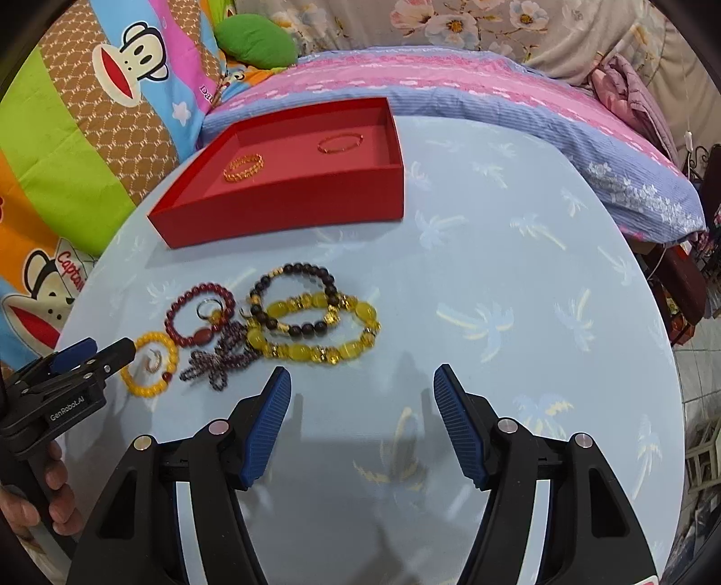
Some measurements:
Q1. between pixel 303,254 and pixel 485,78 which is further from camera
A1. That's pixel 485,78.

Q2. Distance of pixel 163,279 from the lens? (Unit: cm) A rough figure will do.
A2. Roughly 22 cm.

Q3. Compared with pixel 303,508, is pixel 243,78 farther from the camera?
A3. yes

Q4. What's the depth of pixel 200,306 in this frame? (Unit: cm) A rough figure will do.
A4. It's roughly 20 cm from the lens.

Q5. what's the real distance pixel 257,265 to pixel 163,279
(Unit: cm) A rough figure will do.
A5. The distance is about 11 cm.

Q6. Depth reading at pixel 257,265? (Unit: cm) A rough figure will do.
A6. It's roughly 21 cm from the lens.

